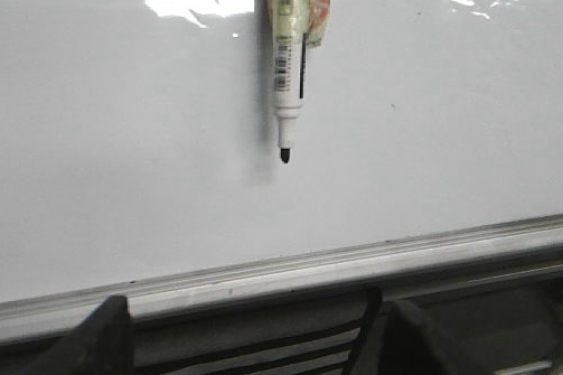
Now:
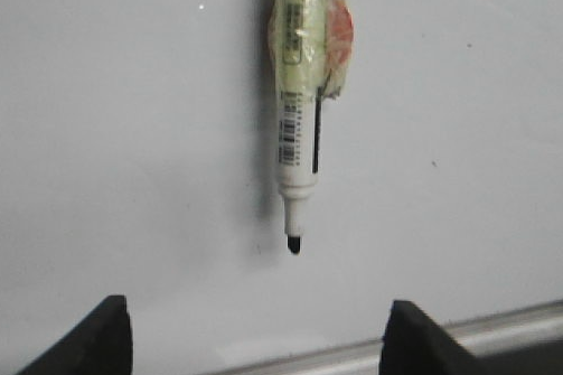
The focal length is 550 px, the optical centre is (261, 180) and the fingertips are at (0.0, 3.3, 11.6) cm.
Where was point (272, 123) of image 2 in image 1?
[269, 67]
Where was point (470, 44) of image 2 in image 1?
[420, 13]
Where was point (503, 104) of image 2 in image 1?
[447, 62]
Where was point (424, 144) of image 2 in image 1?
[386, 92]
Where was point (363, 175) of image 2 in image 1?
[340, 111]
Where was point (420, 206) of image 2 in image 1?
[384, 140]
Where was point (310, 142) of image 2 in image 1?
[298, 74]
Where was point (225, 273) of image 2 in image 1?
[232, 185]
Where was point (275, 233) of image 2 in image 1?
[272, 152]
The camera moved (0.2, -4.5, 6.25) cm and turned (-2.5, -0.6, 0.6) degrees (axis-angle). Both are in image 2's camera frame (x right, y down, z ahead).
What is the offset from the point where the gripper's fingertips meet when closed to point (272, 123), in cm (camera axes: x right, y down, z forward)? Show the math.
In image 1: (269, 67)
Lens distortion: small
With the camera's turn undone = (269, 67) rotated by (2.5, 0.6, -0.6) degrees = (274, 42)
Parallax in y = 42 - 123 = -81 px
Pixels from centre = 42 - 180 = -138 px
Depth = (focal length × move down - pixels from centre × move ahead) / parallax = (550 × (-4.5) - (-138) × 6.25) / (-81) = (-2475 - (-862.5)) / (-81) = -1612.5 / (-81) = 19.9 cm
Right of the camera = (x - centre x) × depth / focal length = (272 - 261) × 19.9 / 550 = 0.4 cm
Down from the camera = (y - centre y) × depth / focal length = (123 - 180) × 19.9 / 550 = -2.1 cm
Offset = (right, down, depth) - fingertips = (0.4, -2.1, 19.9) - (0.0, 3.3, 11.6) = (0.4, -5.4, 8.3) cm
Between the fingers? no
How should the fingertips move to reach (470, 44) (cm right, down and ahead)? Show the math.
In image 1: (420, 13)
Lens distortion: small
With the camera's turn undone = (420, 13) rotated by (2.5, 0.6, -0.6) degrees = (427, -16)
Parallax in y = -16 - 44 = -60 px
Pixels from centre = -16 - 180 = -196 px
Depth = (focal length × move down - pixels from centre × move ahead) / parallax = (550 × (-4.5) - (-196) × 6.25) / (-60) = (-2475 - (-1225)) / (-60) = -1250 / (-60) = 20.8 cm
Right of the camera = (x - centre x) × depth / focal length = (470 - 261) × 20.8 / 550 = 7.9 cm
Down from the camera = (y - centre y) × depth / focal length = (44 - 180) × 20.8 / 550 = -5.1 cm
Offset = (right, down, depth) - fingertips = (7.9, -5.1, 20.8) - (0.0, 3.3, 11.6) = (7.9, -8.4, 9.2) cm
Between the fingers? no
